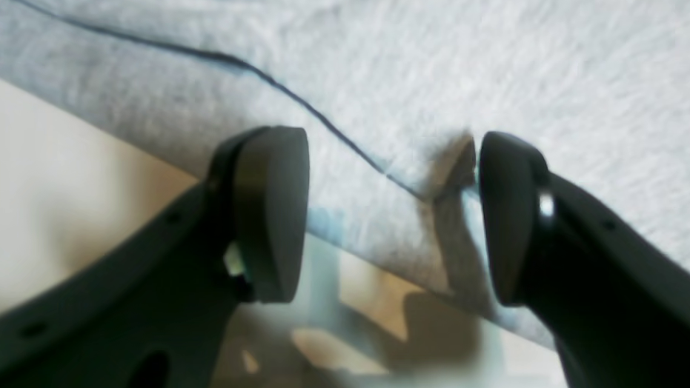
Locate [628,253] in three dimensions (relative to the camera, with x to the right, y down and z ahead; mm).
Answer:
(46, 10, 61)

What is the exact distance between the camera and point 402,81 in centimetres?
10.8

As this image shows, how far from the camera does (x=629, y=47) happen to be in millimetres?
102

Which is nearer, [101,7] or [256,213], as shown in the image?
[256,213]

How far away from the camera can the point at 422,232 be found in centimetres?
11.3

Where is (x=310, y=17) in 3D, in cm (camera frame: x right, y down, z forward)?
(-0.9, -4.8, 11.1)

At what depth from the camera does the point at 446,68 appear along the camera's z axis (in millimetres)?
107

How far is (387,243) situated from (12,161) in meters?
0.107

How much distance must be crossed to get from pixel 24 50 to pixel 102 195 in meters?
0.044

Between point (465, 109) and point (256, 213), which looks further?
point (465, 109)

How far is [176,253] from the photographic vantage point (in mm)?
72

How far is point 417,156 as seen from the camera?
4.30 inches

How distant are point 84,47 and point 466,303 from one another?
0.420ft

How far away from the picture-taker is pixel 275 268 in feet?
0.272

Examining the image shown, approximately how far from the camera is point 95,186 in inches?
4.84

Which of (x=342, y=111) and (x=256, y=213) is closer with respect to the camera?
(x=256, y=213)

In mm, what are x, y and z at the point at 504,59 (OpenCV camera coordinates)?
(43, -37, 106)

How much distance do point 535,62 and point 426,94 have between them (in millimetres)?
31

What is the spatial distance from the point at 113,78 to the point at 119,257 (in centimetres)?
6.9

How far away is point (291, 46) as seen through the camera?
4.33 inches

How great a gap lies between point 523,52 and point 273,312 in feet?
0.329
